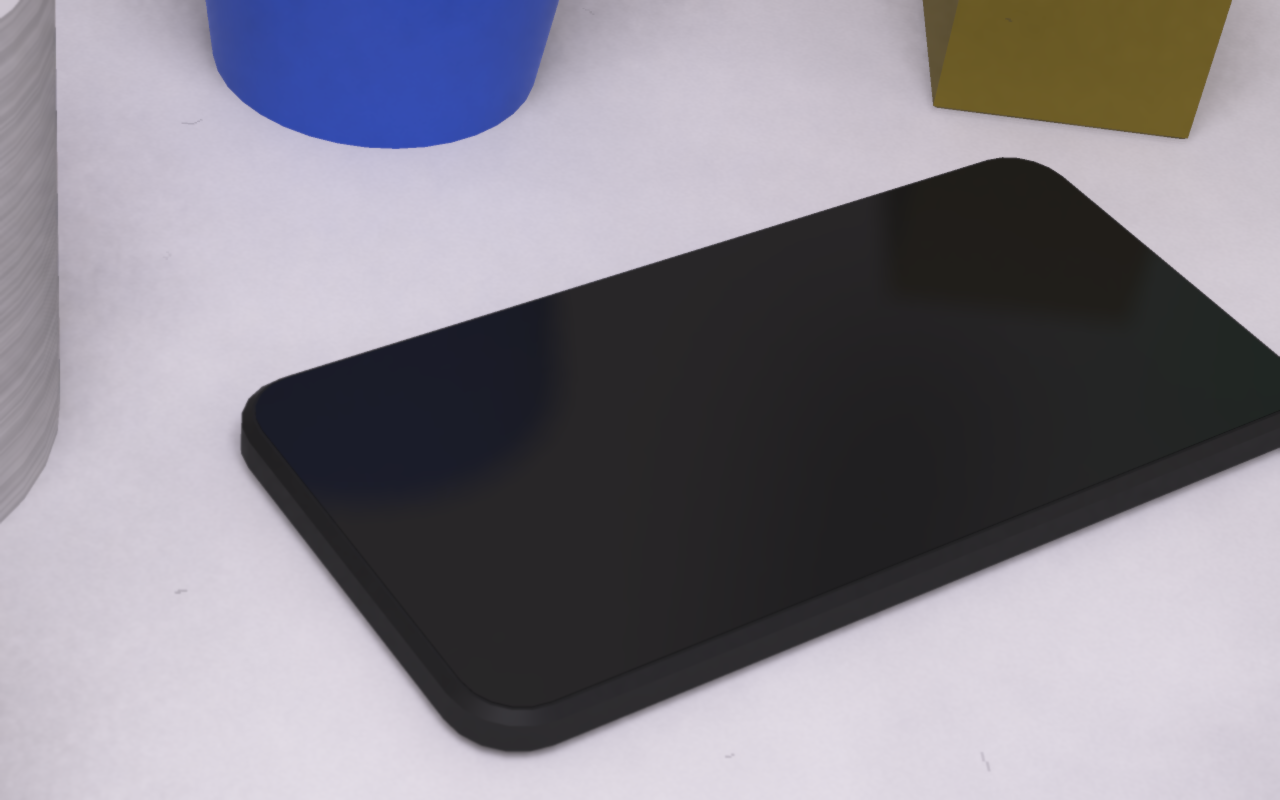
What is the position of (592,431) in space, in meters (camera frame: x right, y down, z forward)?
(-0.007, 0.005, 0.395)

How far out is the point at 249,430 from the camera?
0.387 metres

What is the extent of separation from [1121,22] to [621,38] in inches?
3.62

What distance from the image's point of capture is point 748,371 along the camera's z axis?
0.411m

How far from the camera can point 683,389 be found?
0.406m

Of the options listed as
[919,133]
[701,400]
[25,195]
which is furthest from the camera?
[919,133]

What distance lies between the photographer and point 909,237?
1.456 feet

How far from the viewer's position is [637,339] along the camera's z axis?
0.413 metres

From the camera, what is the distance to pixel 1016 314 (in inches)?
16.99

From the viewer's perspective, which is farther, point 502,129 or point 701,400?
point 502,129

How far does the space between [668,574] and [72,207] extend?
0.127m

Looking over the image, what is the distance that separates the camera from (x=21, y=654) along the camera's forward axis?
14.07 inches

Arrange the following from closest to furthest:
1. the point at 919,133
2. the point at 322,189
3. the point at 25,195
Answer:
the point at 25,195 → the point at 322,189 → the point at 919,133

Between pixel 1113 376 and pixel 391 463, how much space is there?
0.119m

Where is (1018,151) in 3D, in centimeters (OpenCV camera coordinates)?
(6.9, -4.5, 48.3)

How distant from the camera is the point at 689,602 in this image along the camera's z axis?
37.0 cm

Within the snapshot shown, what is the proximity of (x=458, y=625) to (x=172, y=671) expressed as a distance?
0.128 ft

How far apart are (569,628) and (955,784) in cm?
5.7

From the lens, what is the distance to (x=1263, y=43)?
1.720ft

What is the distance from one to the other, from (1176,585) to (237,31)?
183mm

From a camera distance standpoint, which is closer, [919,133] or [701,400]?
[701,400]

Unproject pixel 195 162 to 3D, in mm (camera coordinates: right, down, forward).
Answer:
(-75, -40, 447)
